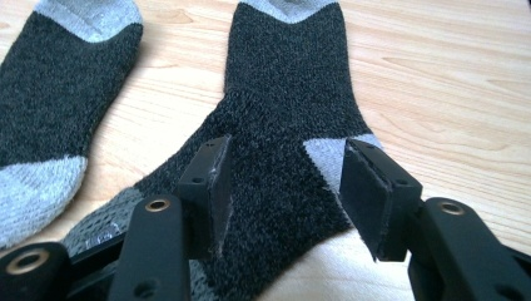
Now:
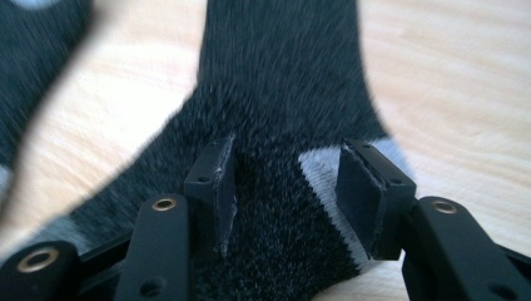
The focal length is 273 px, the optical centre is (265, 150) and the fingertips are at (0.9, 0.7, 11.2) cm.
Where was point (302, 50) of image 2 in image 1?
[303, 70]
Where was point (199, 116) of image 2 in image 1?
[229, 111]
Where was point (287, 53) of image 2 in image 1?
[292, 72]
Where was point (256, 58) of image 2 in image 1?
[268, 76]
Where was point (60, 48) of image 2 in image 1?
[118, 72]
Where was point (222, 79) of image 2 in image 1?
[244, 89]
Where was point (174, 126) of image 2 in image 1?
[211, 120]
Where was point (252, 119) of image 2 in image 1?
[267, 115]
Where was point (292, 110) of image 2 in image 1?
[296, 112]
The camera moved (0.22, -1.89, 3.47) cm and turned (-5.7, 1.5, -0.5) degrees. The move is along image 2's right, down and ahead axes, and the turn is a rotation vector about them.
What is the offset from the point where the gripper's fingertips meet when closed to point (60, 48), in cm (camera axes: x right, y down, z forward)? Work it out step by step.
Same point in image 1: (118, 72)
Lens distortion: small
Without the rotation = (118, 72) rotated by (5.7, -1.5, 0.5) degrees = (104, 39)
Disparity in x = 104 - 60 = 44 px
Pixels from centre = 104 - 265 = -161 px
Depth = (focal length * move right - pixels from centre * move ahead) / disparity = (273 * 0.22 - (-161) * 3.47) / 44 = (60.06 - (-558.67)) / 44 = 618.73 / 44 = 14.1 cm
Right of the camera = (x - centre x) * depth / focal length = (60 - 265) * 14.1 / 273 = -10.6 cm
Down from the camera = (y - centre y) * depth / focal length = (48 - 150) * 14.1 / 273 = -5.3 cm
From the fingertips = (right, down, depth) - fingertips = (-10.6, -5.3, 14.1) - (0.9, 0.7, 11.2) = (-11.5, -6.0, 2.9) cm
Between the fingers? no
